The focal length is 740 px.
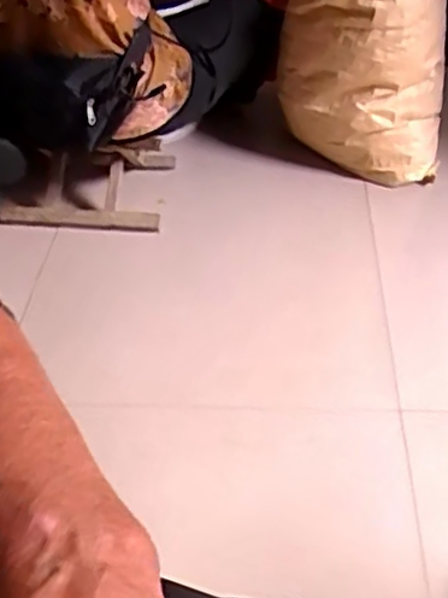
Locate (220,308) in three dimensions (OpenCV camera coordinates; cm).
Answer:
(-0.4, 1.5, 126.4)

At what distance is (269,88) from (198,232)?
1.956 feet

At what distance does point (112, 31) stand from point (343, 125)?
0.501 m

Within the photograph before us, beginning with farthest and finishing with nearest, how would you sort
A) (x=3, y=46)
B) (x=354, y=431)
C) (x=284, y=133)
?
1. (x=284, y=133)
2. (x=3, y=46)
3. (x=354, y=431)

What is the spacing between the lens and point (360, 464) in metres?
1.006

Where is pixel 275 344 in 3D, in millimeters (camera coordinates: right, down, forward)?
(82, 71, 1171)

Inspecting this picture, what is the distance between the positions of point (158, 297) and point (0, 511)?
1.035 metres

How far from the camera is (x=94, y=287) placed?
1.321m

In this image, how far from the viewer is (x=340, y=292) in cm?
125.2

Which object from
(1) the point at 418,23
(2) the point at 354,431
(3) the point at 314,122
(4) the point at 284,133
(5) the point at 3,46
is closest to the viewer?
(2) the point at 354,431

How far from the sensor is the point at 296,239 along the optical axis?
135.6 cm

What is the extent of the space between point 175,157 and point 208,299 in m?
0.394

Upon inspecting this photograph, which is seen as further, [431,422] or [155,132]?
[155,132]

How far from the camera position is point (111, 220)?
4.580 feet

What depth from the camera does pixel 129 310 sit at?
128.2 centimetres

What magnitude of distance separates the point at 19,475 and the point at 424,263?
138.8cm

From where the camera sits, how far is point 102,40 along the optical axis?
1133mm

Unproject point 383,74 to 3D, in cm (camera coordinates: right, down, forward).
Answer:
(30.4, -42.9, 136.5)

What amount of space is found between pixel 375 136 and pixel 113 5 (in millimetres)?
586

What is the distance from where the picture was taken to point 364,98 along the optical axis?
139.8 centimetres

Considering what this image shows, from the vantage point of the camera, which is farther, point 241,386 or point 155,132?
point 155,132

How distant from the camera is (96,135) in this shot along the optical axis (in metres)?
1.205
